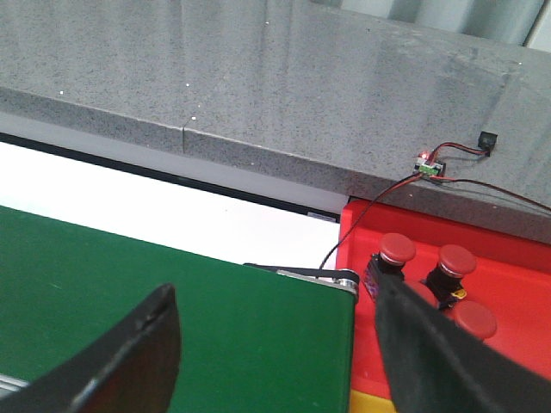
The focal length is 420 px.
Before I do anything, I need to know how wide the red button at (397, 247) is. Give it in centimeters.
3.5 cm.
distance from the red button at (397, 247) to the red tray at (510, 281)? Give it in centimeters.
19.3 cm.
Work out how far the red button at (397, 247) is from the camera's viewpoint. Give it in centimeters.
43.4 cm.
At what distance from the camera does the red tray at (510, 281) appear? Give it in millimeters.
523 mm.
